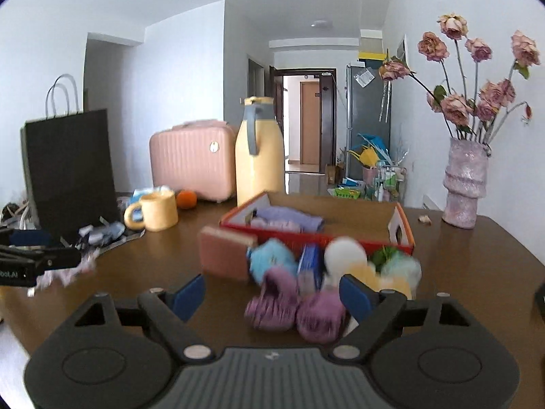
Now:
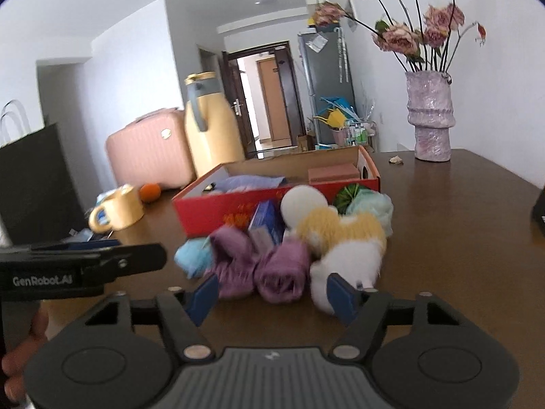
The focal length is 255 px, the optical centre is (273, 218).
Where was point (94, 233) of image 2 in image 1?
[126, 227]
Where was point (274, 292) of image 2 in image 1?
[311, 331]
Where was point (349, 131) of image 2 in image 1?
[379, 173]
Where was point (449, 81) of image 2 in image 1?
[488, 154]
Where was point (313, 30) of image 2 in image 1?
[363, 64]
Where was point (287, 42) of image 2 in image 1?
[334, 70]
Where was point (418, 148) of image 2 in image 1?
[447, 211]
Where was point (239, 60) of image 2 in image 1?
[284, 78]
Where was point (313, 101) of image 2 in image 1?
[349, 135]
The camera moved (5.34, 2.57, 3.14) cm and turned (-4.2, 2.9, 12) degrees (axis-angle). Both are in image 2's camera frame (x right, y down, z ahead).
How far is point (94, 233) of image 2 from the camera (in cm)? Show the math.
Match in image 1: (126, 227)
Lens distortion: too large to triangulate
Estimated depth ≈ 51.2 cm
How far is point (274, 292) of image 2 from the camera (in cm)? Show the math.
Match in image 1: (311, 331)
Lens distortion: too large to triangulate
Estimated depth ≈ 25.1 cm
